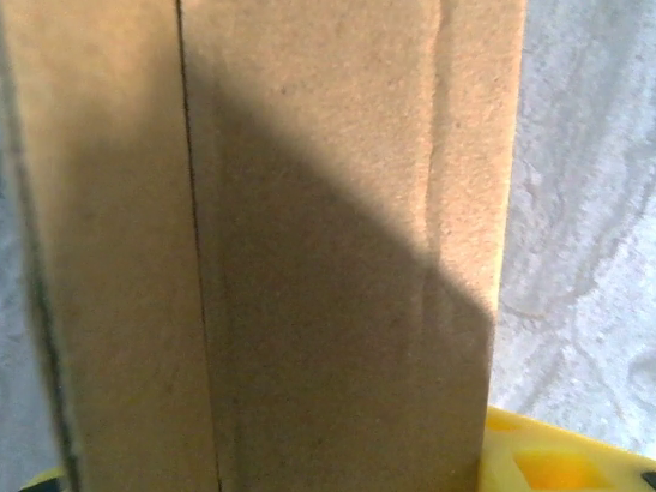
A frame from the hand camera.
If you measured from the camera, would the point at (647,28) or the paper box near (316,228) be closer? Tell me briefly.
The paper box near (316,228) is closer.
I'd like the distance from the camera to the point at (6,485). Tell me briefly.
Around 285 millimeters.
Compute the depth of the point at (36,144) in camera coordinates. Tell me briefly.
The camera is 44 millimeters from the point at (36,144).
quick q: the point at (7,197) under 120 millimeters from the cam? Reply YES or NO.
NO
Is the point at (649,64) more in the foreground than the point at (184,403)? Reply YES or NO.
NO
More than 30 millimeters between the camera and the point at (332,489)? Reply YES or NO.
YES
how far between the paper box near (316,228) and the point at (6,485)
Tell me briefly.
It comes to 332 millimeters.
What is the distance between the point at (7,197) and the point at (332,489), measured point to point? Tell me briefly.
Roughly 275 millimeters.
